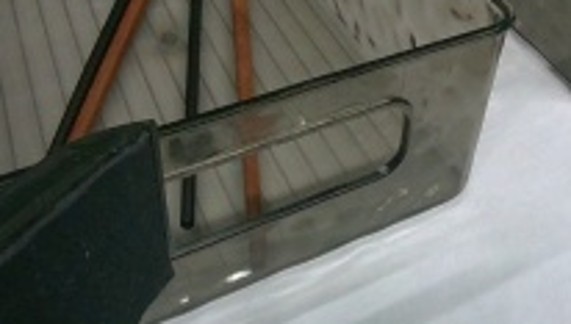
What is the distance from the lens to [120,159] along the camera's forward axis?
7.9cm

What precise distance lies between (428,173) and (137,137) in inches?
4.99

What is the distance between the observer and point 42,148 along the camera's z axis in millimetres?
241

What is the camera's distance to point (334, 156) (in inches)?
8.95

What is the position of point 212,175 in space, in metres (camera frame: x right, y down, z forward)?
(-0.025, 0.005, 0.223)

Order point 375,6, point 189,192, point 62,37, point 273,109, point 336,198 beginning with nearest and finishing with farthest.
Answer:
point 273,109 → point 336,198 → point 189,192 → point 375,6 → point 62,37

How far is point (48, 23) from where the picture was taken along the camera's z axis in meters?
0.29

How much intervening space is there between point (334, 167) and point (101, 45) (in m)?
0.11

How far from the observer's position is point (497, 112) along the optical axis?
0.24 m

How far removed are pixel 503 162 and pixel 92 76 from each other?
0.17 m

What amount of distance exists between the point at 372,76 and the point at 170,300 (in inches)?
3.49

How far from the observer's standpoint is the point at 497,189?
21.4 centimetres

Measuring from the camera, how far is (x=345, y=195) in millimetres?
182

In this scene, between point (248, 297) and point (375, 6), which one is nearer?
point (248, 297)

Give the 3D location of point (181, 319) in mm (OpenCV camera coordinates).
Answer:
(-29, 47, 191)

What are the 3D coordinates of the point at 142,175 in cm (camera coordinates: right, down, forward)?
(-1.8, 0.2, 8.4)

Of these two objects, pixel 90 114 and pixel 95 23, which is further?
pixel 95 23

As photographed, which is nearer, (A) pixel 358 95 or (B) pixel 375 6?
(A) pixel 358 95

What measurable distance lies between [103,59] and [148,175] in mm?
191

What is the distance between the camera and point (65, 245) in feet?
0.23

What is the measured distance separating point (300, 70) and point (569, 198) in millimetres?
122

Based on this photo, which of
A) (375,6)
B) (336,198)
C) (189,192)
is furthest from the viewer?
(375,6)

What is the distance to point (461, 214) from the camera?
8.18 inches
